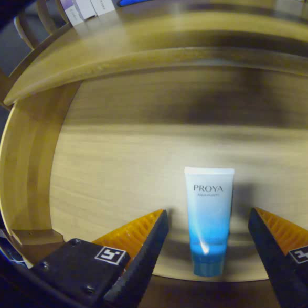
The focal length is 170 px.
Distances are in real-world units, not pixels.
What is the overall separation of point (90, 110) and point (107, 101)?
0.103ft

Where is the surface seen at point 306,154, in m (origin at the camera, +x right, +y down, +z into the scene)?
(0.150, 0.002, 0.119)

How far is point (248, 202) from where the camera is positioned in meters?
0.132

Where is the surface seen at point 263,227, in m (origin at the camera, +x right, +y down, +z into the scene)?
(0.075, 0.066, 0.094)

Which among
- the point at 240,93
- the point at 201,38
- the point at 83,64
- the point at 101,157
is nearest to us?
the point at 201,38

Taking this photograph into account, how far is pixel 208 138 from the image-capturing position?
0.164 m

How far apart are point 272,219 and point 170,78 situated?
0.706 feet

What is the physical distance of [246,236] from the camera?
0.126 m

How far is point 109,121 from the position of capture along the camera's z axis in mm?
214

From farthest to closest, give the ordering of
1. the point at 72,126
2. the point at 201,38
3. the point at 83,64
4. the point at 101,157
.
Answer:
the point at 72,126, the point at 101,157, the point at 83,64, the point at 201,38

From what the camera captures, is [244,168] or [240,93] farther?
[240,93]

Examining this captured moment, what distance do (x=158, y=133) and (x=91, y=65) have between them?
4.52 inches

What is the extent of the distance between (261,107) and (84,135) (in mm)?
230

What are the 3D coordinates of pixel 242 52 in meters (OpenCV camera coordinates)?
(0.039, -0.059, 0.061)

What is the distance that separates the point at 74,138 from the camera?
229 millimetres

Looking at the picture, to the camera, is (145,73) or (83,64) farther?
(145,73)

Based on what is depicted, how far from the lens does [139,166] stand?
0.594ft

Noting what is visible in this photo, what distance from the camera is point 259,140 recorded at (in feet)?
0.470

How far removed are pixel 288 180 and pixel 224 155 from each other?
0.072 m

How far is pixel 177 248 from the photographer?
14.6 cm

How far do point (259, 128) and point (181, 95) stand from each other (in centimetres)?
10.1

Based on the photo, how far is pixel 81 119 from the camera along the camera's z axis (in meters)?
0.236

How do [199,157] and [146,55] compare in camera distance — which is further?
[199,157]
